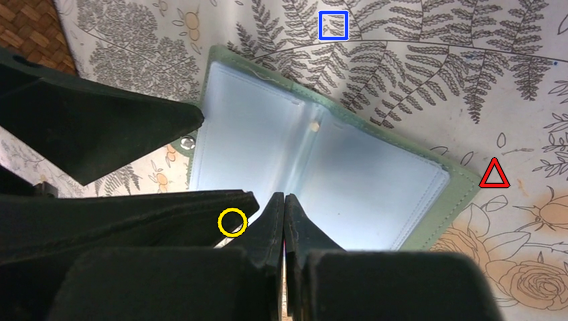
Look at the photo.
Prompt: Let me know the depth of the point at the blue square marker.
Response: 13.7 cm

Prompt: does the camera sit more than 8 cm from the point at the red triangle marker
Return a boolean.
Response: True

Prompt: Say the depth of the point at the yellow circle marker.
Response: 12.3 cm

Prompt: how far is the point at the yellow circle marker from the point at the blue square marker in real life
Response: 10.2 cm

